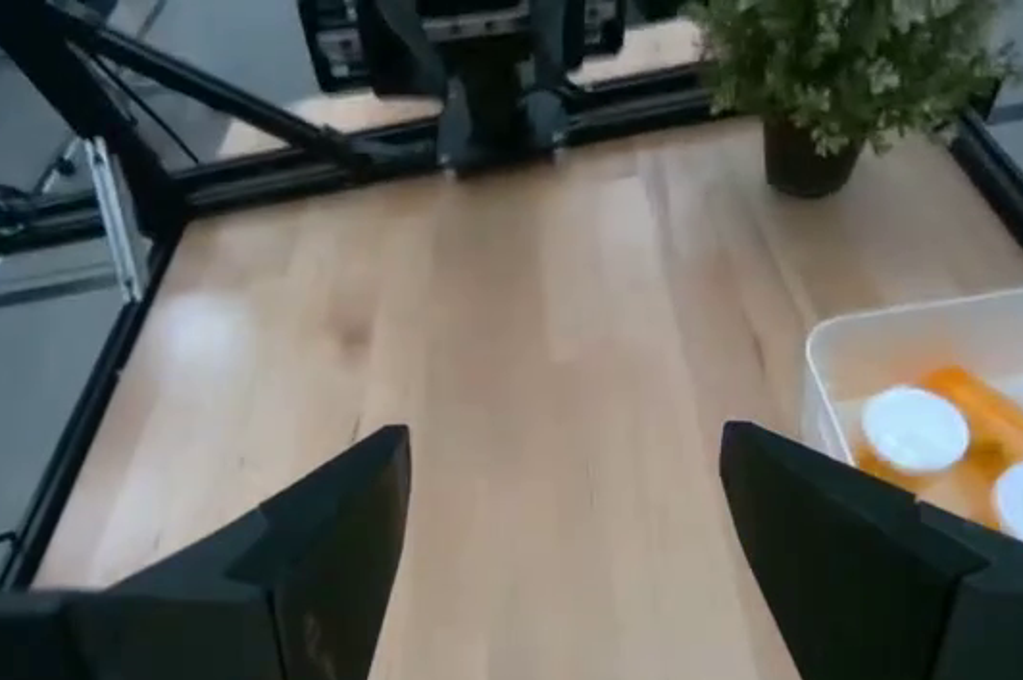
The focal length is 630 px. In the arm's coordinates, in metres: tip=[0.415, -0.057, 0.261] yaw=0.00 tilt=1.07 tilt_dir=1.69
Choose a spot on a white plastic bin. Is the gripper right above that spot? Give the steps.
White plastic bin: at (1018, 333)
Spot straight below the gripper: below the image
Offset right in the image ≈ 0.222 m
Offset up in the image ≈ 0.168 m
Image right, in the arm's axes = (cos(yaw), sin(yaw)) = (cos(0.00), sin(0.00)) = (1.000, 0.000)
Image up, in the arm's axes = (-sin(yaw), cos(yaw)) = (0.000, 1.000)
Move = offset right * image right + offset up * image up = 0.222 * (1.000, 0.000) + 0.168 * (0.000, 1.000) = (0.222, 0.168) m
Goal = tip + move = (0.415, -0.057) + (0.222, 0.168) = (0.637, 0.111) m
Length of the move = sqrt(0.222^2 + 0.168^2) = 0.278 m
Lined up (within 0.02 m)? 0.278 >= 0.02, so no
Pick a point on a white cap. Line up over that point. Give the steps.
White cap: at (916, 431)
Spot straight below the gripper: below the image
Offset right in the image ≈ 0.139 m
Offset up in the image ≈ 0.102 m
Image right, in the arm's axes = (cos(yaw), sin(yaw)) = (cos(0.00), sin(0.00)) = (1.000, 0.000)
Image up, in the arm's axes = (-sin(yaw), cos(yaw)) = (0.000, 1.000)
Move = offset right * image right + offset up * image up = 0.139 * (1.000, 0.000) + 0.102 * (0.000, 1.000) = (0.139, 0.102) m
Goal = tip + move = (0.415, -0.057) + (0.139, 0.102) = (0.554, 0.045) m
Length of the move = sqrt(0.139^2 + 0.102^2) = 0.172 m
Lined up already (within 0.02 m)? 0.172 >= 0.02, so no
